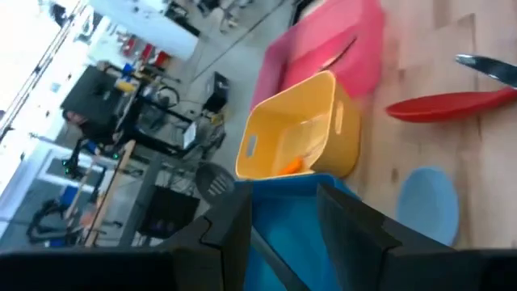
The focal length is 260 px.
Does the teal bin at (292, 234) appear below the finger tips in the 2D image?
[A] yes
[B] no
[A] yes

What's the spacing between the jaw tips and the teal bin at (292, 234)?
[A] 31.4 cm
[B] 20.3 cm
[A] 31.4 cm

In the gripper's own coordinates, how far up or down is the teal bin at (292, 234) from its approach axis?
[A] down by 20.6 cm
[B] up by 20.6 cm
[A] down by 20.6 cm

